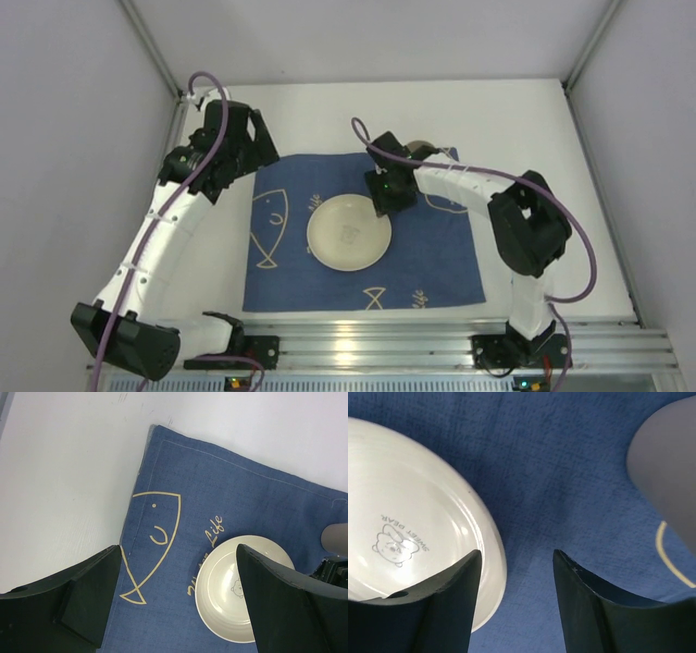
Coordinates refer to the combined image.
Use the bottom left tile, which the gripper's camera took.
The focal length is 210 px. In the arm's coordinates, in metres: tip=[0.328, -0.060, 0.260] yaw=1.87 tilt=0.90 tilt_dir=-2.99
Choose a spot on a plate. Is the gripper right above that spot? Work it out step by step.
Plate: pixel (228, 593)
Where the gripper would land: (155, 535)
Error right in the image ≈ 0.138 m
Error up in the image ≈ -0.112 m
Image right, in the arm's axes = (cos(yaw), sin(yaw)) = (cos(1.87), sin(1.87)) = (-0.295, 0.956)
Image up, in the arm's axes = (-sin(yaw), cos(yaw)) = (-0.956, -0.295)
Move = error right * image right + error up * image up = 0.138 * (-0.295, 0.956) + (-0.112) * (-0.956, -0.295) = (0.066, 0.165) m
Target = tip + move = (0.328, -0.060) + (0.066, 0.165) = (0.394, 0.105) m
Length of the move = sqrt(0.066^2 + 0.165^2) = 0.178 m
Lined up (within 0.02 m)? 0.178 >= 0.02, so no
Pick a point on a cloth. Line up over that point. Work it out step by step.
Cloth: pixel (217, 484)
Where the gripper would land: (155, 535)
Error right in the image ≈ 0.114 m
Error up in the image ≈ 0.094 m
Image right, in the arm's axes = (cos(yaw), sin(yaw)) = (cos(1.87), sin(1.87)) = (-0.295, 0.956)
Image up, in the arm's axes = (-sin(yaw), cos(yaw)) = (-0.956, -0.295)
Move = error right * image right + error up * image up = 0.114 * (-0.295, 0.956) + 0.094 * (-0.956, -0.295) = (-0.123, 0.081) m
Target = tip + move = (0.328, -0.060) + (-0.123, 0.081) = (0.205, 0.021) m
Length of the move = sqrt((-0.123)^2 + 0.081^2) = 0.147 m
Lined up to begin with (within 0.02 m)? 0.147 >= 0.02, so no
